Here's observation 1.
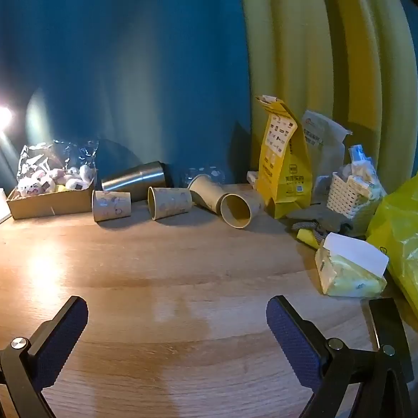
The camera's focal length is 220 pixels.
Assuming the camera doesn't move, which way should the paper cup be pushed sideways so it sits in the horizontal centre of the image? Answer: right
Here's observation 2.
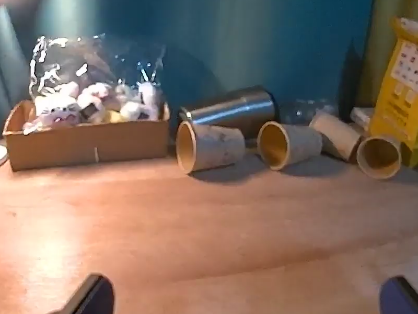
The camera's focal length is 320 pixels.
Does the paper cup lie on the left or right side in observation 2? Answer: right
